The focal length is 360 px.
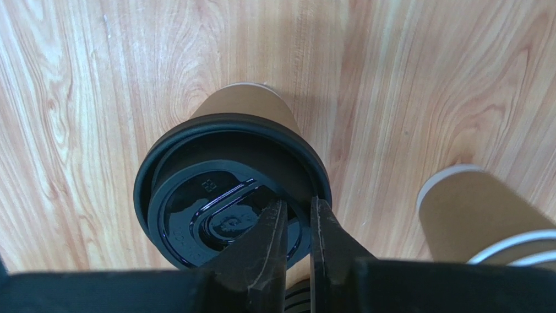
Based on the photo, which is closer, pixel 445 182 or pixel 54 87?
pixel 54 87

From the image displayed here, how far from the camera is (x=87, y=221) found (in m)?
0.28

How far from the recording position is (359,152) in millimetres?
254

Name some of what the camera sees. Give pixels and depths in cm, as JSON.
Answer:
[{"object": "takeout coffee", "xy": [230, 182], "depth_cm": 13.5}]

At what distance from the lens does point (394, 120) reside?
24.1cm

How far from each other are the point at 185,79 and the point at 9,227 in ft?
0.64

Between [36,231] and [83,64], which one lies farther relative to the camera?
[36,231]

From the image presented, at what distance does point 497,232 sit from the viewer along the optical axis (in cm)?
18.6

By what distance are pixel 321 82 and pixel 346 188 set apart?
8.7cm

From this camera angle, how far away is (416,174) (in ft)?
0.86

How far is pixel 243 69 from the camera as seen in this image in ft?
0.73

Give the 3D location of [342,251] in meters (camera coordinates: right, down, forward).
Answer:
(0.016, 0.023, 0.086)

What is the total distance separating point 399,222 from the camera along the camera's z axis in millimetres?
287

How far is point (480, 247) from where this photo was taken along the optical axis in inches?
7.31

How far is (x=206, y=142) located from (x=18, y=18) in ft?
0.51

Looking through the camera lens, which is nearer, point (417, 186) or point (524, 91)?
point (524, 91)

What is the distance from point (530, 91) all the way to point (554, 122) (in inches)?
1.36

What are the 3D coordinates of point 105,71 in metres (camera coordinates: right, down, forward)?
(-0.105, -0.052, 0.224)
